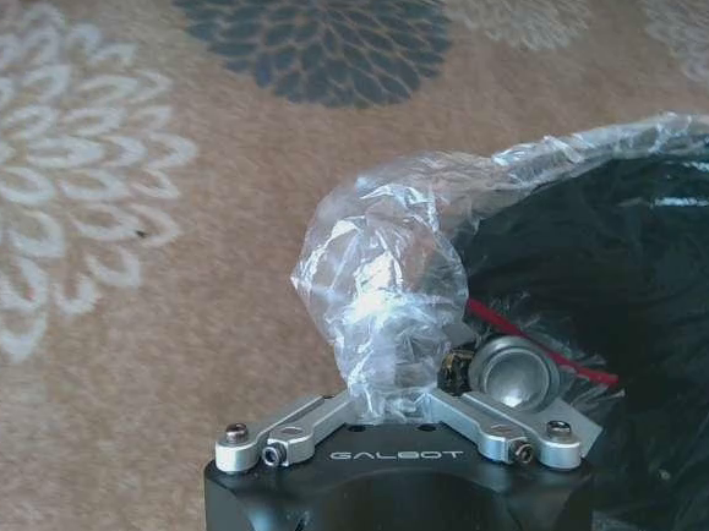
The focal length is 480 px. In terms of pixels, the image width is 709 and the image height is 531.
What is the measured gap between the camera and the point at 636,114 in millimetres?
728

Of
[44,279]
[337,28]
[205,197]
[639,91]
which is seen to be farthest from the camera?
[639,91]

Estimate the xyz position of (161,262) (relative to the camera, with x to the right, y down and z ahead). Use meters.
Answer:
(-0.178, -0.003, 0.445)

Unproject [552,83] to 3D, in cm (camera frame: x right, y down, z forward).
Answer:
(29.1, -26.7, 70.6)

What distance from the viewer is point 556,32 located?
767 mm

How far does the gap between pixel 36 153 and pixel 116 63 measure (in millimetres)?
143

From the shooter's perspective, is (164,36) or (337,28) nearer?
(164,36)

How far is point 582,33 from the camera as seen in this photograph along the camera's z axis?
2.564 feet

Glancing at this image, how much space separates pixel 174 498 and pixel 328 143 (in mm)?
387

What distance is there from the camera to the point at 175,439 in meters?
0.383

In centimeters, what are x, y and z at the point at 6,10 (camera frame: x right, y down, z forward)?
(-38.0, -27.9, 52.8)

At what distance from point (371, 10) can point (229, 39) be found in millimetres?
216

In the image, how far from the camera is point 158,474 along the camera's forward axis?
36.9cm

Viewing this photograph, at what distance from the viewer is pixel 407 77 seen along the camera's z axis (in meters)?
0.638

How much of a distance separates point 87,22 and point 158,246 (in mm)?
302

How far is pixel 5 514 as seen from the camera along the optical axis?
0.335m

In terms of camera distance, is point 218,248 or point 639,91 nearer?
point 218,248

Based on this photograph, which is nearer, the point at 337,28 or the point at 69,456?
the point at 69,456

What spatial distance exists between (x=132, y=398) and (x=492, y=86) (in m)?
0.589

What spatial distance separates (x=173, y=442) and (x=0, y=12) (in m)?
0.501

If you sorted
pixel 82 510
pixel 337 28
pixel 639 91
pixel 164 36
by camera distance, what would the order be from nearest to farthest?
1. pixel 82 510
2. pixel 164 36
3. pixel 337 28
4. pixel 639 91

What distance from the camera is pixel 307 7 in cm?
65.1

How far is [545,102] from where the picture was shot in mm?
684
